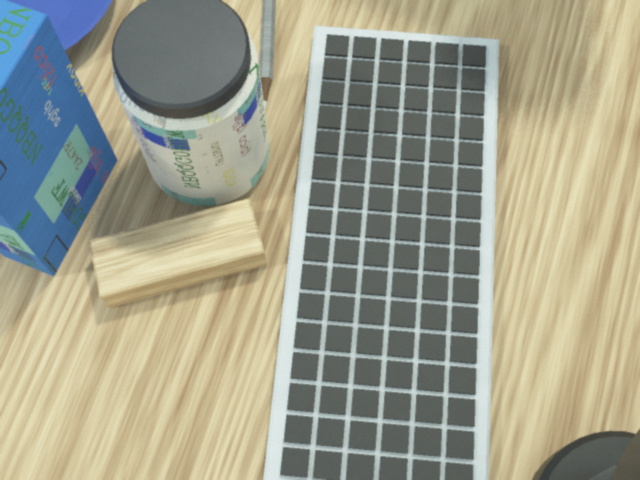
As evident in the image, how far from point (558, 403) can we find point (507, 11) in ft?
0.937

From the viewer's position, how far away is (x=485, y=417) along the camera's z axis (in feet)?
1.751

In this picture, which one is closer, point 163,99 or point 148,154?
point 163,99

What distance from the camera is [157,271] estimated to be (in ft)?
1.826

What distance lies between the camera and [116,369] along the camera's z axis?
561 mm

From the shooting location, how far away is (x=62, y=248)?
0.579 metres

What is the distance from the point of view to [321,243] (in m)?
0.572

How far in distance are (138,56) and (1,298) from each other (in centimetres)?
19.4

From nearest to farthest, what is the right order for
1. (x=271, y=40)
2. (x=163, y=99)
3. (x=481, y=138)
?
(x=163, y=99) → (x=481, y=138) → (x=271, y=40)

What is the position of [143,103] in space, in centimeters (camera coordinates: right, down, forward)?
(-9.5, -7.3, 48.6)

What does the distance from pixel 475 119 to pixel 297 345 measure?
195 millimetres

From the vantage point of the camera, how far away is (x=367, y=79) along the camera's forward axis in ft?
2.019

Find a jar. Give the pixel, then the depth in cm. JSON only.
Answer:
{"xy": [193, 98], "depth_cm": 48.2}

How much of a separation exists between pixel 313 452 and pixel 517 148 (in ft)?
0.814

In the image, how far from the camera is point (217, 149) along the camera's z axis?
52.6 cm

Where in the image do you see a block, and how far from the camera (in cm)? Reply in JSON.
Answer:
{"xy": [177, 253], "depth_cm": 56.1}

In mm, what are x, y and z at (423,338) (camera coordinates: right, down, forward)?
(63, 60, 549)

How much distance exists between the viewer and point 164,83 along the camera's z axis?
0.485 meters

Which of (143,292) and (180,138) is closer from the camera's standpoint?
(180,138)
